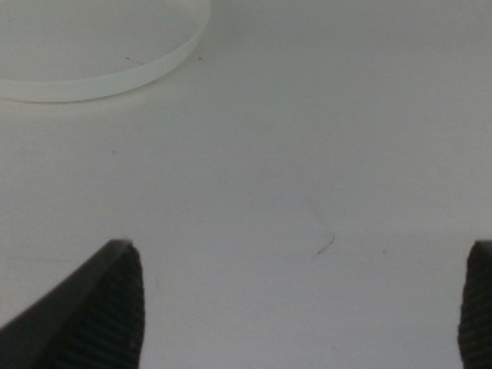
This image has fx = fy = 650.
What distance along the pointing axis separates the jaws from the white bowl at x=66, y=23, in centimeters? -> 36
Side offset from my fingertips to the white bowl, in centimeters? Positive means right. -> -16
